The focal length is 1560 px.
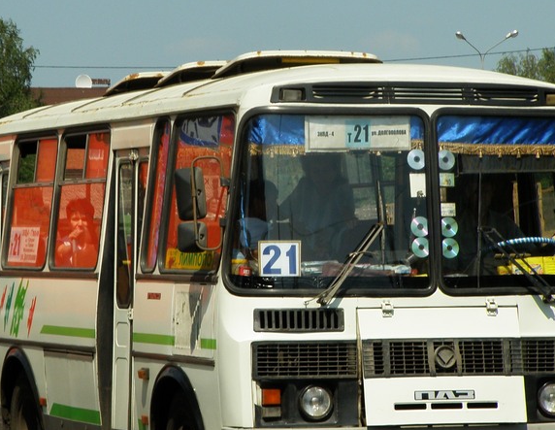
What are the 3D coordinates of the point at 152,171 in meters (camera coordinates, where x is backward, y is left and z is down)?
(-9.91, 0.79, -0.28)

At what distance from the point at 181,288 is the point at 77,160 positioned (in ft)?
7.27

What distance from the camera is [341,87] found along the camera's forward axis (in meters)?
8.97

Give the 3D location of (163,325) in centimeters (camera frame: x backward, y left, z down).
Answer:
(-947, 69, 67)

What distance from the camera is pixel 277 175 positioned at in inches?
344

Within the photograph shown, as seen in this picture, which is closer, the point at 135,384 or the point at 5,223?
the point at 135,384

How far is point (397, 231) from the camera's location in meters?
8.84

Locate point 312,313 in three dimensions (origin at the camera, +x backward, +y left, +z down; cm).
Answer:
(-855, -19, 54)

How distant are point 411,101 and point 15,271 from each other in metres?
4.15

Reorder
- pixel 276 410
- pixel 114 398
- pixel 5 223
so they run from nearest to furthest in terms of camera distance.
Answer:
pixel 276 410
pixel 114 398
pixel 5 223

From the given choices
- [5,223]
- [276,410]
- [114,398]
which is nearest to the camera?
[276,410]

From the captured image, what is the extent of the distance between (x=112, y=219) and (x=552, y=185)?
2.98 meters

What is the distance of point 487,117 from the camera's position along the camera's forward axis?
360 inches

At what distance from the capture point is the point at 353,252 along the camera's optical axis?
873cm

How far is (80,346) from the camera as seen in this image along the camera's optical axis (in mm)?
10637

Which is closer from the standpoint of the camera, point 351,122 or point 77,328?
point 351,122

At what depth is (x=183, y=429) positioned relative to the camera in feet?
30.2

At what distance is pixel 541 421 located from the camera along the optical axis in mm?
8790

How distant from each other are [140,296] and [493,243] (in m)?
2.32

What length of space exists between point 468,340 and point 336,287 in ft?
2.72

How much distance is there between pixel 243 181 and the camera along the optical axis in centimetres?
873

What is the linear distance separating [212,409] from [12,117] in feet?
15.8

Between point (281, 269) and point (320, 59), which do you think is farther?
point (320, 59)
